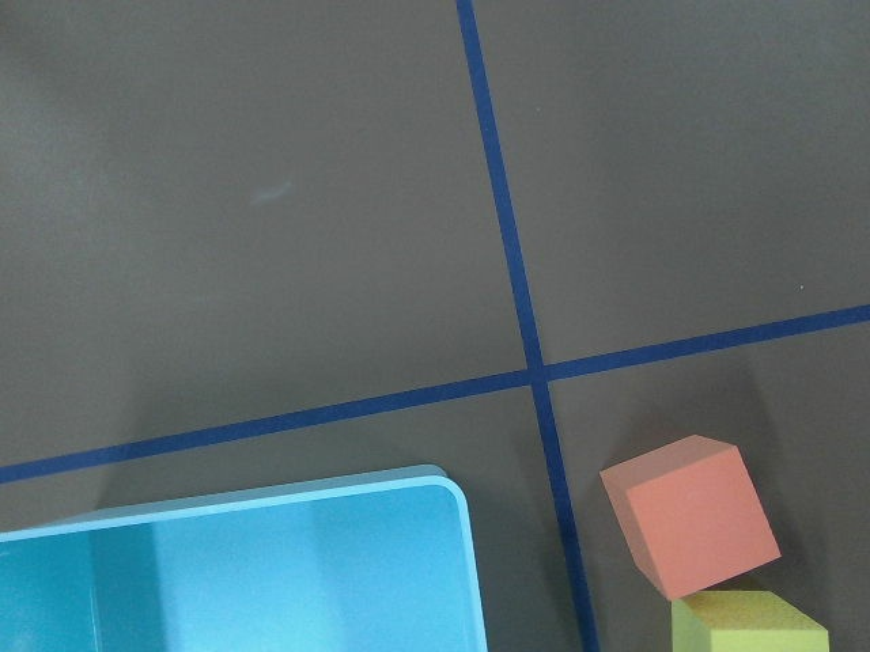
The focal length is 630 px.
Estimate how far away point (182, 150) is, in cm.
40.4
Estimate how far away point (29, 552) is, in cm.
34.8
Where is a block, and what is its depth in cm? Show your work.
Pixel: (684, 499)
Endpoints: (663, 447), (717, 582)
Apparent size = √((717 − 663)² + (582 − 447)²) = 145 px
Real size ≈ 7.8 cm
Depth = focal length × real size ÷ apparent size = 630 × 7.8 ÷ 145 = 33.9 cm
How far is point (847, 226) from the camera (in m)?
0.391
